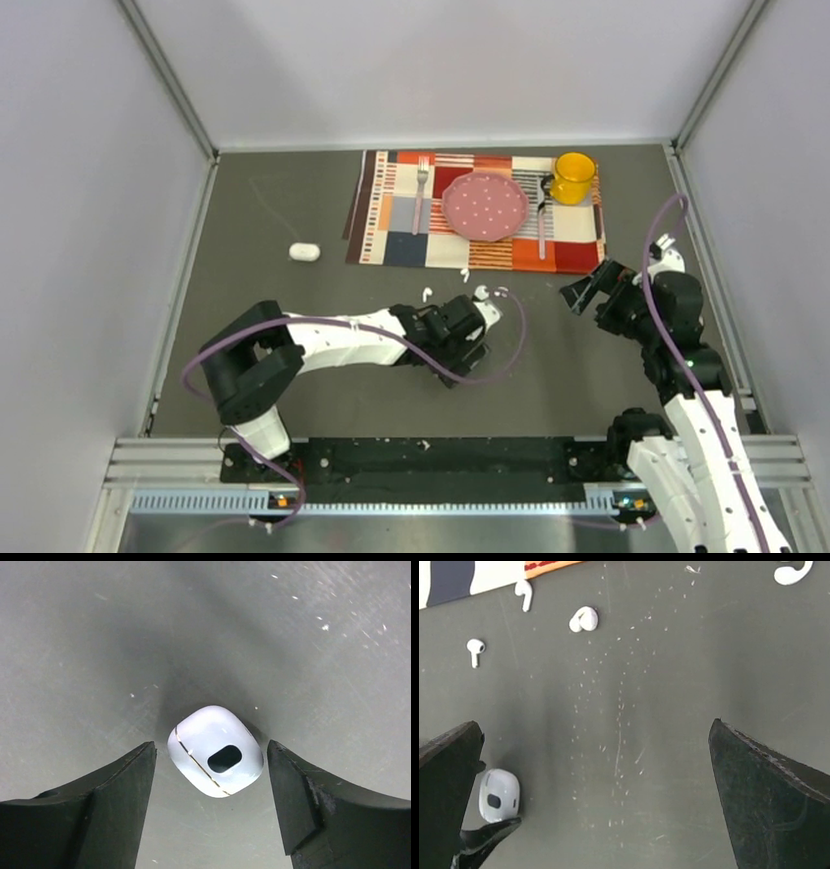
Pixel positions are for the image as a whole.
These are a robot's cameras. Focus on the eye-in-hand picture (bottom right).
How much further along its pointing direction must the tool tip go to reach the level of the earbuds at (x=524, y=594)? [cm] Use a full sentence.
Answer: Along where the gripper points, the separation between its tips and the earbuds at (x=524, y=594) is 24 cm.
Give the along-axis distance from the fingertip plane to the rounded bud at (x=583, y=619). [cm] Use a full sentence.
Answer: Only counting the approach direction, the rounded bud at (x=583, y=619) is forward of the fingertip plane by 17 cm.
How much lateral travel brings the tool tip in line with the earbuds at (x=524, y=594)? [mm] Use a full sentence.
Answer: The off-center distance of the earbuds at (x=524, y=594) from the gripper centerline is 78 mm left.
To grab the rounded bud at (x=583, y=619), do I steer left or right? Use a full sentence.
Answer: The lateral correction needed for the rounded bud at (x=583, y=619) is to the left.
